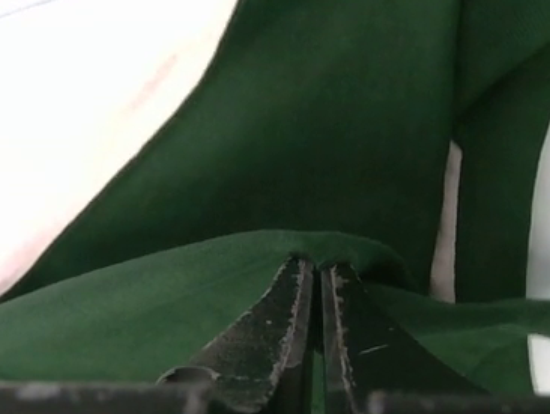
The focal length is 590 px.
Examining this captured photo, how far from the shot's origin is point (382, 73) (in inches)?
9.29

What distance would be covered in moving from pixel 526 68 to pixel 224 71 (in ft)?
0.40

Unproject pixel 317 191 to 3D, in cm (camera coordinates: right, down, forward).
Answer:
(1.9, -0.6, 24.9)

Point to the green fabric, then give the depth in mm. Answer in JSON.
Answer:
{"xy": [340, 124], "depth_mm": 242}

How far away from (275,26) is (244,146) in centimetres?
5.1

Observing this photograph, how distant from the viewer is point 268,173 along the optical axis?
0.25 metres

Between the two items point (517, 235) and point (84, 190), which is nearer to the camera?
point (517, 235)

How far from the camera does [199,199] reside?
10.24 inches

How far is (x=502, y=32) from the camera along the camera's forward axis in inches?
8.77

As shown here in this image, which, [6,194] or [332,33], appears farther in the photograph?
[6,194]

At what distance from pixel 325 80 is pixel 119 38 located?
0.10 m

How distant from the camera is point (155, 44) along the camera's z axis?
0.27 metres

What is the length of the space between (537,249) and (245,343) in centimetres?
18.1

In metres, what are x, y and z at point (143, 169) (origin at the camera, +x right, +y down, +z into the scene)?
(-0.059, -0.016, 0.269)

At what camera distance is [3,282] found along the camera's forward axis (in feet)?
1.06

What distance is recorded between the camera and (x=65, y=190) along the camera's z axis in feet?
0.99

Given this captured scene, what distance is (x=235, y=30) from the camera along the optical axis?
0.25 m
